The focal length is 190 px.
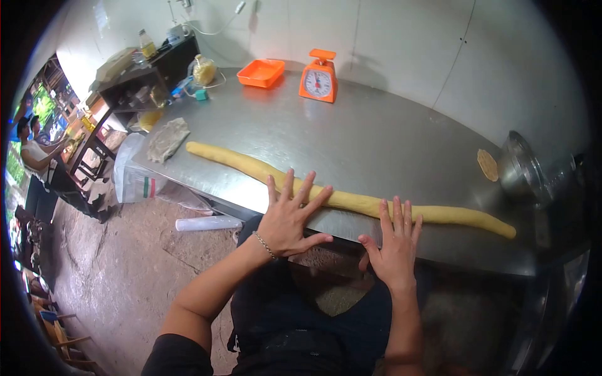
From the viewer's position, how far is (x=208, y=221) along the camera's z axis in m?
1.14

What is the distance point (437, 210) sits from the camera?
39.2cm

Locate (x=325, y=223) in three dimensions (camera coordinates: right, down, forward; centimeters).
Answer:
(5.4, 7.6, 41.9)

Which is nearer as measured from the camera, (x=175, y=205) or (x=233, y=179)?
(x=233, y=179)

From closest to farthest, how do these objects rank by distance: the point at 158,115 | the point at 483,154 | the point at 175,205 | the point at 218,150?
the point at 218,150 → the point at 483,154 → the point at 158,115 → the point at 175,205

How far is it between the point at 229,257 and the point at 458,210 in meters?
0.56

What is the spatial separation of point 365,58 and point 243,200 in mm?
638

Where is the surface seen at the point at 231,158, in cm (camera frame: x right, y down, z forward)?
(-17.5, -7.6, 45.6)

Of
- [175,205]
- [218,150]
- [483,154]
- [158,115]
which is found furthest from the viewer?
[175,205]

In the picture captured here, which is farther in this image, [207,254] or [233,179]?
[207,254]

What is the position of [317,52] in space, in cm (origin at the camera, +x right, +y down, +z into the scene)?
(4.9, -42.5, 48.8)

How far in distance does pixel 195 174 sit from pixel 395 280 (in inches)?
21.94

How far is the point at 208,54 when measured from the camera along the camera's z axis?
69.2 cm

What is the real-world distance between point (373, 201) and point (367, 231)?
0.228 ft

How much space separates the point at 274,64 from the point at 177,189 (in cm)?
72.0

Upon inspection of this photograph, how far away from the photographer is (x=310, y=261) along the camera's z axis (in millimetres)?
1085

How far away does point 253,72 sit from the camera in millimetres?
657

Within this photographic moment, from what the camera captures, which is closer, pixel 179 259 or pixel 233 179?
pixel 233 179

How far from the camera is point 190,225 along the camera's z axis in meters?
1.12

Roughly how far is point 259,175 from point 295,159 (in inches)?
4.16

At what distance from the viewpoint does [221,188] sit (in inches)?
18.15

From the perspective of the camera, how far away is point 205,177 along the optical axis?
1.573ft

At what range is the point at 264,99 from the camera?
63.7 centimetres
